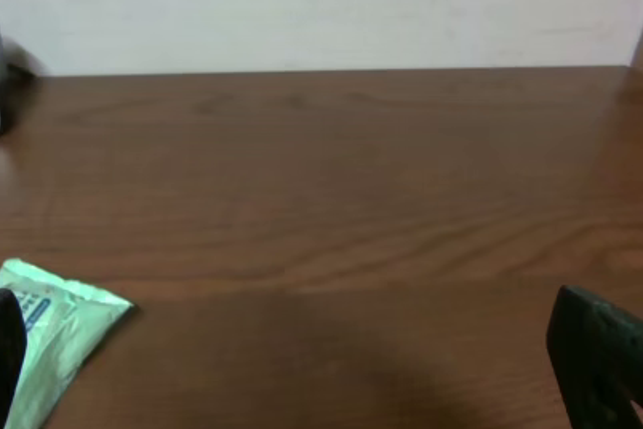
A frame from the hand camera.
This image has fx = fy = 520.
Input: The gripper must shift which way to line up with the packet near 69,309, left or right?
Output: left
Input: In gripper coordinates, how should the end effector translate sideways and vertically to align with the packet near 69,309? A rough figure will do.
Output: 11 centimetres left and 12 centimetres down
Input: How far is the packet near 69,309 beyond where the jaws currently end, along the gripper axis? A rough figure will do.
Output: 14 centimetres
